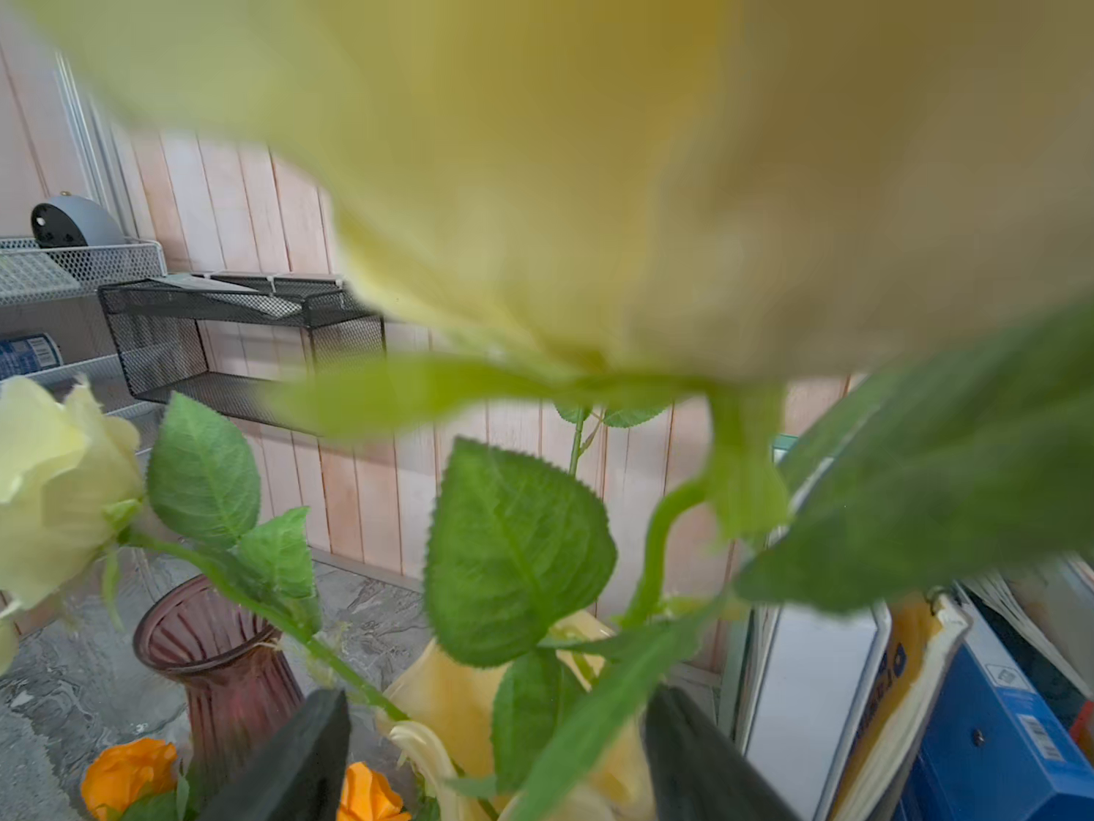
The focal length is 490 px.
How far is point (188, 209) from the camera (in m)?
0.66
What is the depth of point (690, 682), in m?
0.54
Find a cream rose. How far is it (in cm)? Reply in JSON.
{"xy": [4, 510], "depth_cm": 14.4}
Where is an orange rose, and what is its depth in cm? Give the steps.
Position in the image: (130, 773)
Opposite edges: (112, 747), (143, 796)
Apparent size = sqrt((143 - 112)**2 + (796 - 747)**2) = 58 px
Real size ~ 5.1 cm
Distance = focal length * real size / apparent size = 490 * 5.1 / 58 = 43.1 cm
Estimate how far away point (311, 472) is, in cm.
77.2
